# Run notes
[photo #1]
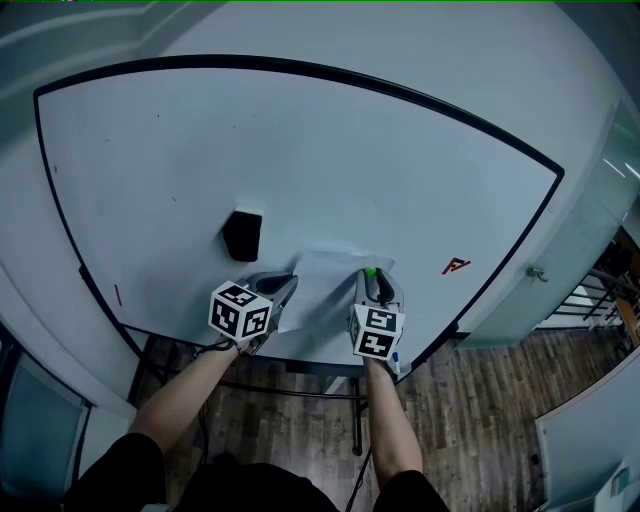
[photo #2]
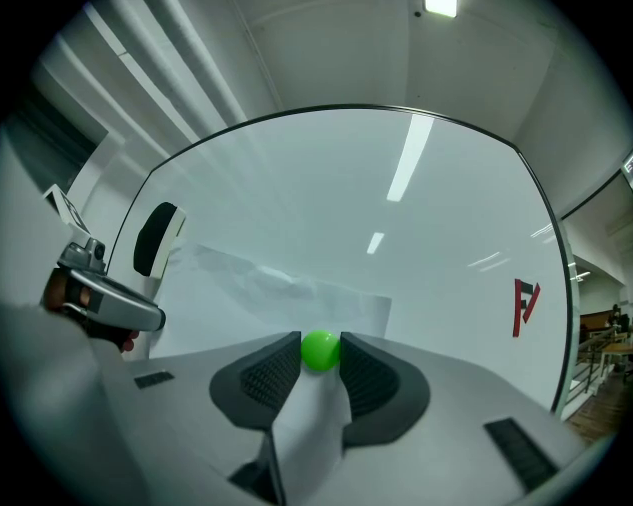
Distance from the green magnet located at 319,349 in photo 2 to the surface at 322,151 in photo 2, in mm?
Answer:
220mm
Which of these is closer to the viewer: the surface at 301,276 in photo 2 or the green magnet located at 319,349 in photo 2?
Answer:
the green magnet located at 319,349 in photo 2
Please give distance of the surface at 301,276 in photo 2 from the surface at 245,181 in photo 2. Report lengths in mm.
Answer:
158mm
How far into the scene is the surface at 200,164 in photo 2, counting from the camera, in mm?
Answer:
249mm
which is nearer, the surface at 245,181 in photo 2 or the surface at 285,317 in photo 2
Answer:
the surface at 285,317 in photo 2
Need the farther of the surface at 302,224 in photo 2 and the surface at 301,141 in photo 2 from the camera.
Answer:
the surface at 301,141 in photo 2
